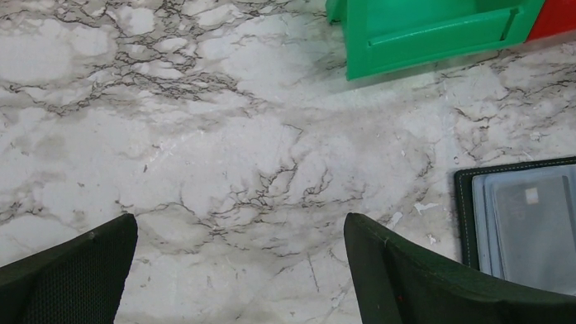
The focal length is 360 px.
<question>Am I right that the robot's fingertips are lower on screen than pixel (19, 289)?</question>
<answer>No.</answer>
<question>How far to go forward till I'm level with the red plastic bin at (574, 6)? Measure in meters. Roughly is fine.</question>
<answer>Still 0.14 m.</answer>
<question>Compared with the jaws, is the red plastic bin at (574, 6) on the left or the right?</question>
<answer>Right!</answer>
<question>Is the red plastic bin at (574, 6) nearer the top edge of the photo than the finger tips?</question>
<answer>Yes.</answer>
